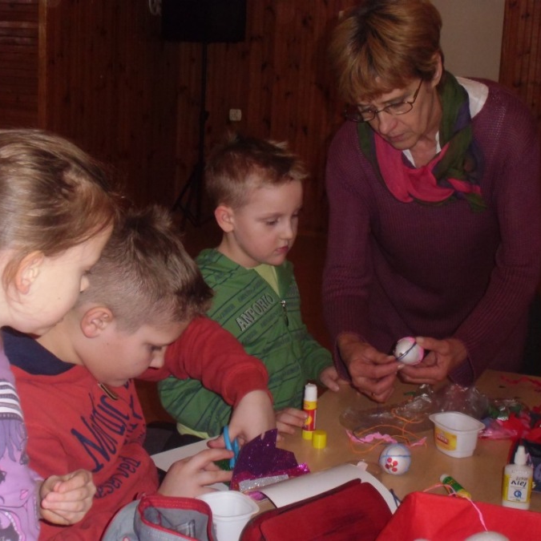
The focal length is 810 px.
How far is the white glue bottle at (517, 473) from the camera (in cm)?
139.1
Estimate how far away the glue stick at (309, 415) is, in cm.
163.5
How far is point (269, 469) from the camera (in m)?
1.399
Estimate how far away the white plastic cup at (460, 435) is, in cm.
157.9
